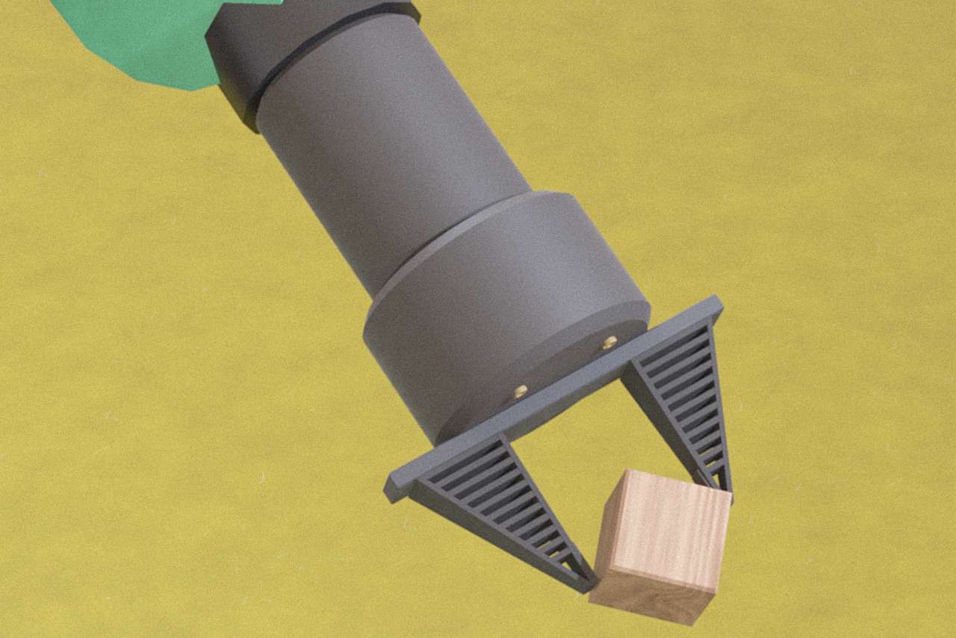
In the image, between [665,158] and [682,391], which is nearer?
[682,391]

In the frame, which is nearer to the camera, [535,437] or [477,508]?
[477,508]

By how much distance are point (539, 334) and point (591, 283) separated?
0.025 metres

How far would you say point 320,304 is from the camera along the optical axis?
3261 mm

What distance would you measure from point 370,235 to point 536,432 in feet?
7.078

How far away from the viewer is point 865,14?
3855 mm

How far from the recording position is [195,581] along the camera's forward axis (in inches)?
112.13

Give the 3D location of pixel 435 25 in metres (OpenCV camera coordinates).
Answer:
(-0.055, -0.384, 3.819)

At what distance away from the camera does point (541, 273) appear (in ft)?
2.905

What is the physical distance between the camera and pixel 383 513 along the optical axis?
2.942 metres

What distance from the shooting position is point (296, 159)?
3.037 ft

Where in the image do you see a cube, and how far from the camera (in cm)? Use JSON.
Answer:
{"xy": [660, 547], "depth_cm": 88.1}

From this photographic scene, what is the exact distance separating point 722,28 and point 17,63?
36.04 inches

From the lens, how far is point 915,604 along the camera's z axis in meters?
2.829

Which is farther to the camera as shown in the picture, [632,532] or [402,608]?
[402,608]

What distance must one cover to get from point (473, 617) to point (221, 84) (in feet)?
6.228

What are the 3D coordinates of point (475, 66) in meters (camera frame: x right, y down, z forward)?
(-0.003, -0.322, 3.726)

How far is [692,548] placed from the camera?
0.883m
